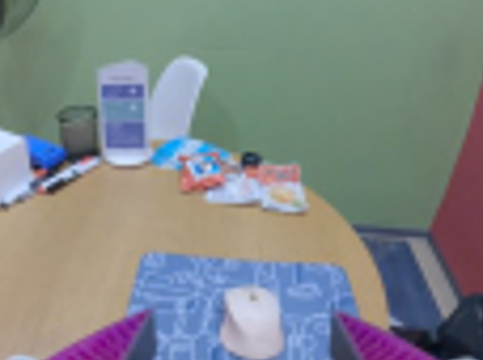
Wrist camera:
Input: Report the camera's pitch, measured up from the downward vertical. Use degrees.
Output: 60
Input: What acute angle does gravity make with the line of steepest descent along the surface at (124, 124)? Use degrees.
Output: 4
